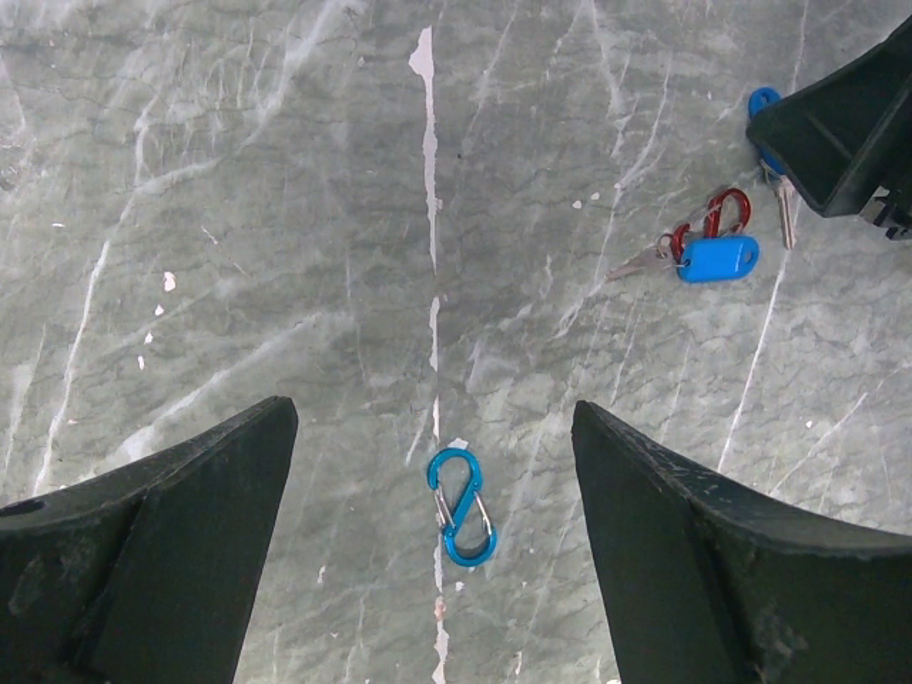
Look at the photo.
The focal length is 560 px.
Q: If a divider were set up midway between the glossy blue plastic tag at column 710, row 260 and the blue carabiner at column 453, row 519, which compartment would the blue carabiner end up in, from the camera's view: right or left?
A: Left.
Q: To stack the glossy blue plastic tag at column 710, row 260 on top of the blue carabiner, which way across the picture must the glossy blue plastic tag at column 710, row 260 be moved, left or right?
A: Left.
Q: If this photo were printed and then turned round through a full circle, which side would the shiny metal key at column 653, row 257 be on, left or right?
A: Right.
